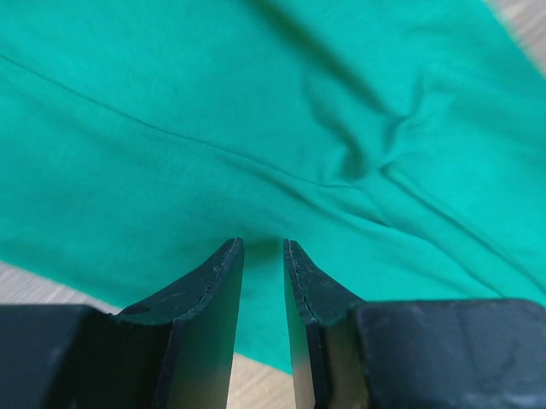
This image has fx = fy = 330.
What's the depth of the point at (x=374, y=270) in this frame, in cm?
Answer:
18.8 cm
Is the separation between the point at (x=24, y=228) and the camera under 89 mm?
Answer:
no
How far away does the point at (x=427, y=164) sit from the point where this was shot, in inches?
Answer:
6.9 in
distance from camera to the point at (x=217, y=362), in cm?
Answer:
9.1 cm
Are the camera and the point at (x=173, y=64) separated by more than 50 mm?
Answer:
yes
